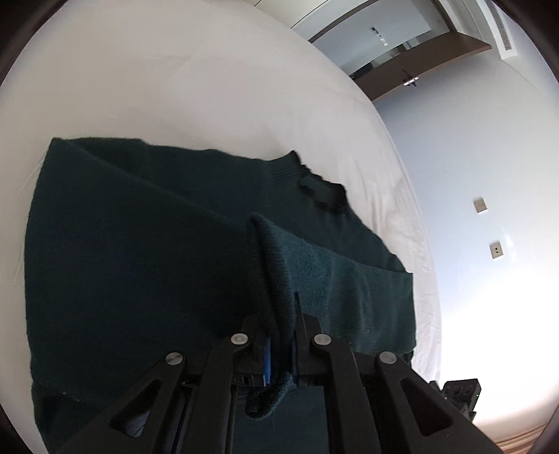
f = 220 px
From this vantage point, how far off is pixel (410, 239)?
(A) 125 millimetres (B) 485 millimetres (C) 196 millimetres (D) 308 millimetres
B

How far does pixel (429, 300) lie from the point of view of this shot?
(A) 107 millimetres (B) 475 millimetres (C) 226 millimetres (D) 51 millimetres
B

Of pixel (440, 110) and pixel (112, 176), which has the smaller depth?
(A) pixel (440, 110) (B) pixel (112, 176)
B

Calculate the distance from pixel (123, 191) to pixel (417, 131).
(A) 3201 millimetres (B) 2275 millimetres
B

Estimate the distance between the camera and pixel (417, 131).
(A) 1549 millimetres (B) 227 millimetres (C) 431 millimetres (D) 817 millimetres
A

